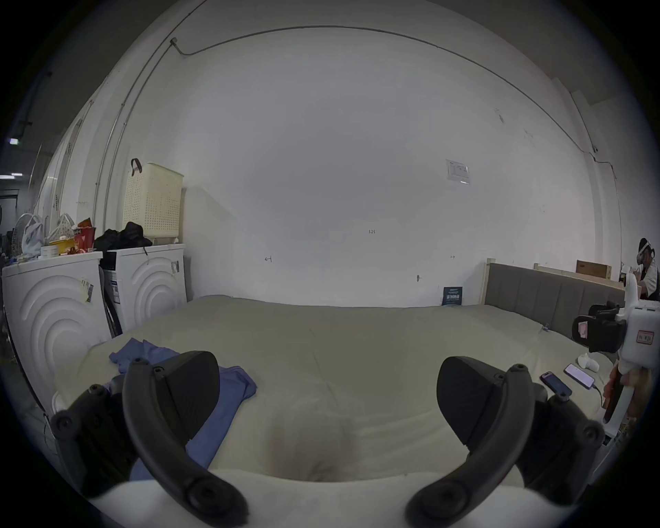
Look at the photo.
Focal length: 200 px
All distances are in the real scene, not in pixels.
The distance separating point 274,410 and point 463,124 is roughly 2084 mm.
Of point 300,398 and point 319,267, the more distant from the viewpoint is point 319,267.
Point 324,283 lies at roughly 1209 mm from the camera.
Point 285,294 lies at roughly 1215 mm from the camera.
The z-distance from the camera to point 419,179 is 1146 mm.
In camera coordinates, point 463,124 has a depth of 1088 mm.
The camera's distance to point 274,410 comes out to 346 mm.
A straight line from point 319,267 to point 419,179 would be 892 mm long.
